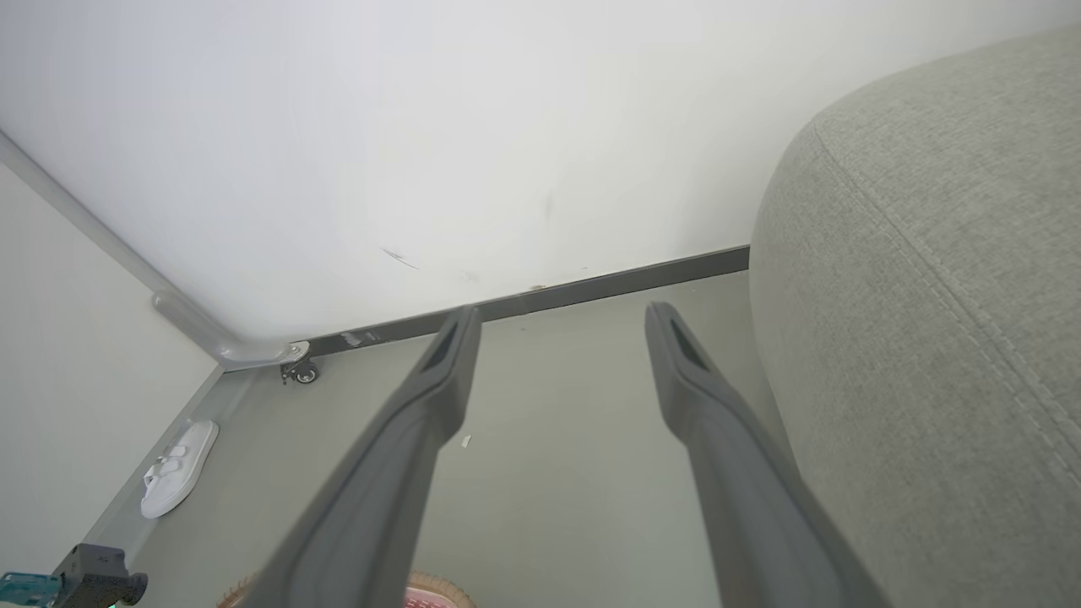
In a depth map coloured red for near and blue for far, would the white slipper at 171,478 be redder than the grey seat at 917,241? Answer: No.
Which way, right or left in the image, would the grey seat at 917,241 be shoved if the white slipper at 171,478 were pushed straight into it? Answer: Right.
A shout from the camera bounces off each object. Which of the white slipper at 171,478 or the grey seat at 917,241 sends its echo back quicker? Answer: The grey seat.
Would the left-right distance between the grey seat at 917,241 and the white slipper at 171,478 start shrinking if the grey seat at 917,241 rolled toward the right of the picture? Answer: No.
